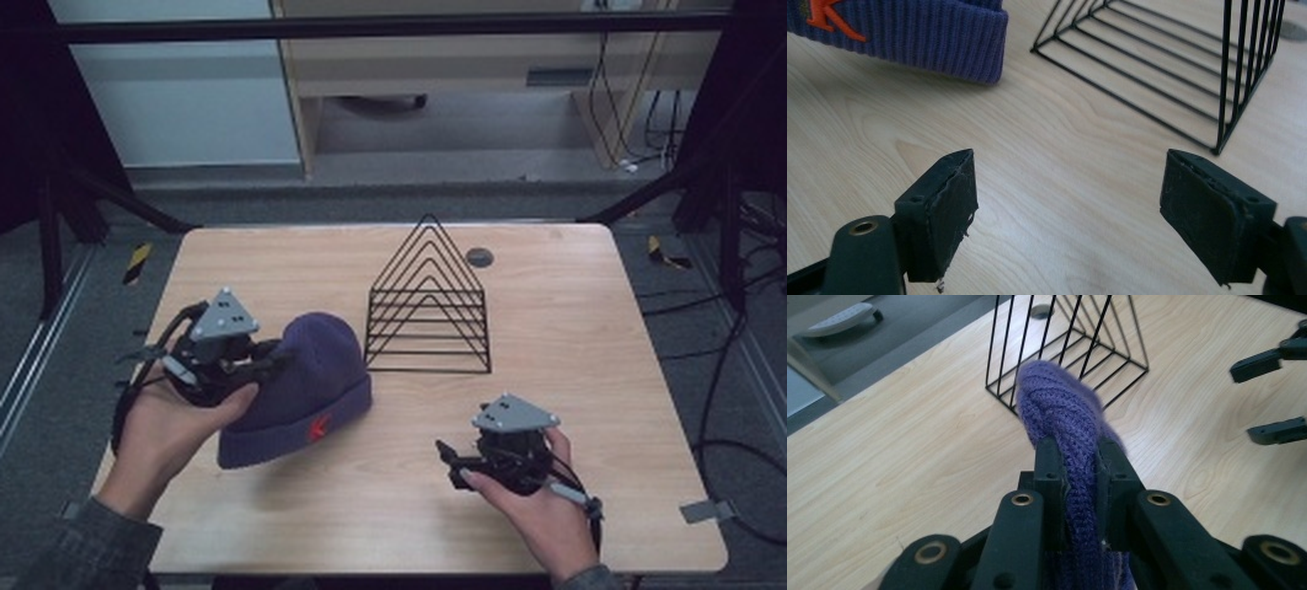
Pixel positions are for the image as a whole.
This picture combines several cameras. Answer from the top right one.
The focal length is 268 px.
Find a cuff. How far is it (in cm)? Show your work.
Position in the image: (910, 31)
Endpoints: (821, 42), (1004, 42)
Apparent size = 1004 - 821 = 183 px
Real size ~ 13.1 cm
Distance from the camera = focal length * real size / apparent size = 268 * 13.1 / 183 = 19.2 cm
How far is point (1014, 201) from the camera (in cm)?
17.5
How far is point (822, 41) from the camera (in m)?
0.19
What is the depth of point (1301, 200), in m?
0.18
